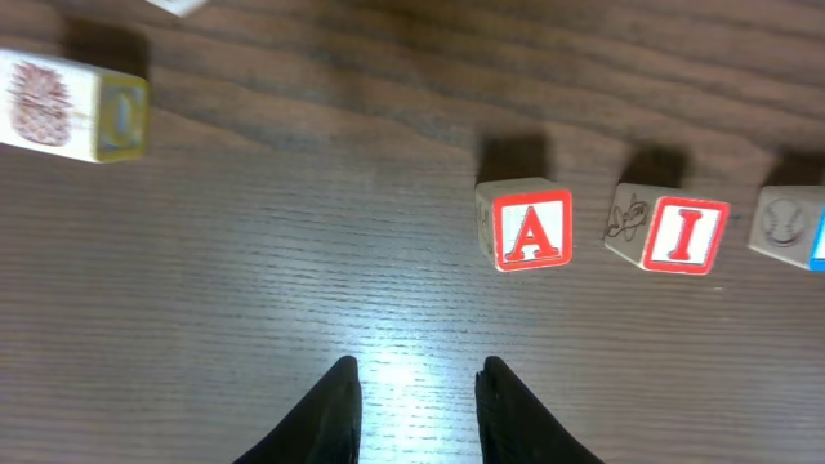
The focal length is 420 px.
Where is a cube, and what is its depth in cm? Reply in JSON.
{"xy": [665, 224], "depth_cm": 15.8}
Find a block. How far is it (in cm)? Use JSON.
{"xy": [72, 103], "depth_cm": 13.1}
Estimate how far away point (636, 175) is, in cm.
18.3
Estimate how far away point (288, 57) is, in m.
0.160
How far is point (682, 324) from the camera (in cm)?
20.6
